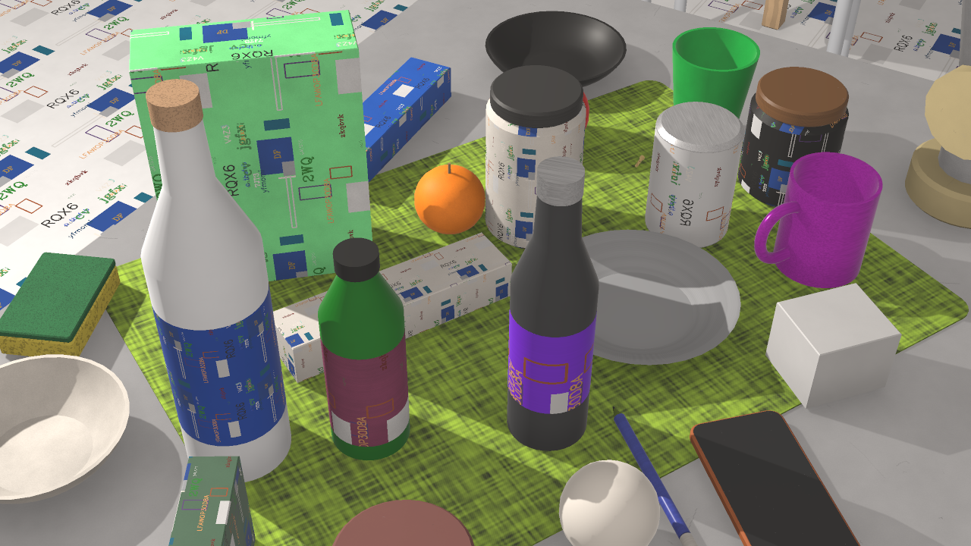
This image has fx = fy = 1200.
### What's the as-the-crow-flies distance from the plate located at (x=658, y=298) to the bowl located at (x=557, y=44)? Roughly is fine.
about 417 mm

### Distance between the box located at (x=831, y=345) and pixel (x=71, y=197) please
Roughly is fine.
about 1839 mm

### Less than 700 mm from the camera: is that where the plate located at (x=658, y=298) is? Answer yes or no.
no

